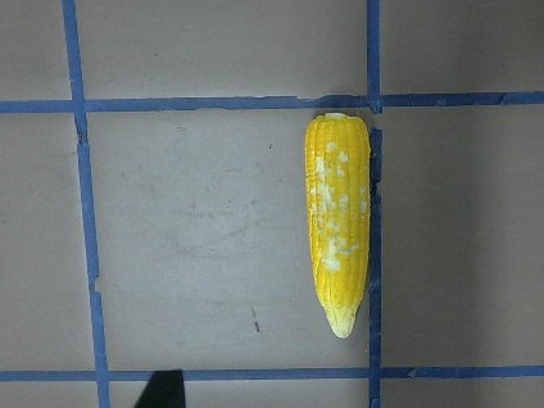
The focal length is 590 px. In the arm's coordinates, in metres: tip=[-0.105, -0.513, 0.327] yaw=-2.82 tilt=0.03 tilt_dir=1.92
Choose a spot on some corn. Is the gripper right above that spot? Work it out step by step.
Corn: at (335, 135)
Going straight down, the gripper lands at: (334, 193)
Error right in the picture ≈ 0.001 m
Error up in the picture ≈ 0.043 m
Picture right, in the arm's axes = (cos(yaw), sin(yaw)) = (cos(-2.82), sin(-2.82)) = (-0.949, -0.316)
Picture up, in the arm's axes = (-sin(yaw), cos(yaw)) = (0.316, -0.949)
Move = error right × picture right + error up × picture up = 0.001 × (-0.949, -0.316) + 0.043 × (0.316, -0.949) = (0.013, -0.041) m
Target = tip + move = (-0.105, -0.513) + (0.013, -0.041) = (-0.092, -0.554) m
Distance to move = √(0.013² + (-0.041)²) = 0.043 m
Lined up (within 0.02 m)? 0.043 ≥ 0.02, so no
